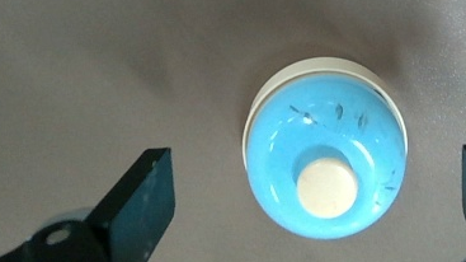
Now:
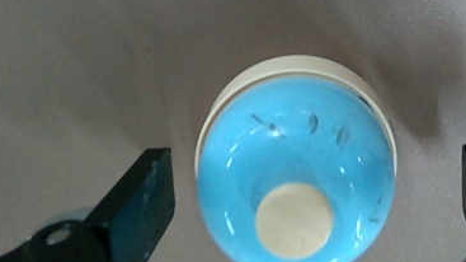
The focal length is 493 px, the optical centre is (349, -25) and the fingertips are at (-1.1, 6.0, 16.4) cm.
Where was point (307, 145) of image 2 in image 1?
[335, 129]
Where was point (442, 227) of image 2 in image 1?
[447, 197]
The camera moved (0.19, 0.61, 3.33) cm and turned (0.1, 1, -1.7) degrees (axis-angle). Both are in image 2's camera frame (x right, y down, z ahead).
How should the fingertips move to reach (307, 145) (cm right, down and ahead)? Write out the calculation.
Match in image 1: (335, 129)
Lens distortion: small
With the camera's turn undone = (335, 129) rotated by (-0.1, -1, 1.7) degrees = (322, 129)
Shift in y = 129 - 145 = -16 px
Pixels from centre = 129 - (-25) = 154 px
Depth = (focal length · move down - pixels from centre · move ahead) / shift = (493 · 0.61 - 154 · 3.33) / (-16) = (300.73 - 512.82) / (-16) = -212.09 / (-16) = 13.3 cm
Right of the camera = (x - centre x) · depth / focal length = (307 - 349) · 13.3 / 493 = -1.1 cm
Down from the camera = (y - centre y) · depth / focal length = (145 - (-25)) · 13.3 / 493 = 4.6 cm
From the fingertips = (right, down, depth) - fingertips = (-1.1, 4.6, 13.3) - (-1.1, 6.0, 16.4) = (0.0, -1.4, -3.1) cm
Would closing now pinch that exact spot? maybe
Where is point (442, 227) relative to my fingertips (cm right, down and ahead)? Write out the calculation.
Match in image 1: (447, 197)
Lens distortion: small
With the camera's turn undone = (447, 197) rotated by (-0.1, -1, 1.7) degrees = (432, 200)
Shift in y = 200 - 227 = -27 px
Pixels from centre = 200 - (-25) = 225 px
Depth = (focal length · move down - pixels from centre · move ahead) / shift = (493 · 0.61 - 225 · 3.33) / (-27) = (300.73 - 749.25) / (-27) = -448.52 / (-27) = 16.6 cm
Right of the camera = (x - centre x) · depth / focal length = (442 - 349) · 16.6 / 493 = 3.1 cm
Down from the camera = (y - centre y) · depth / focal length = (227 - (-25)) · 16.6 / 493 = 8.5 cm
From the fingertips = (right, down, depth) - fingertips = (3.1, 8.5, 16.6) - (-1.1, 6.0, 16.4) = (4.2, 2.5, 0.2) cm
Would closing now pinch that exact spot? no
